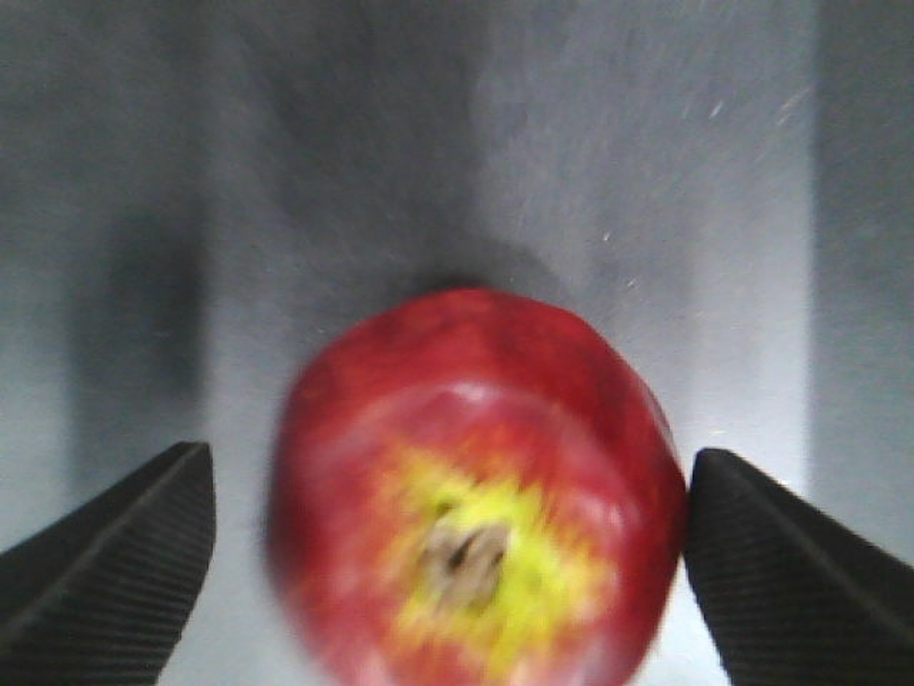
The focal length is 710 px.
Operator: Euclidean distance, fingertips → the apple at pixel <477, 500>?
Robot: approx 1.9 centimetres
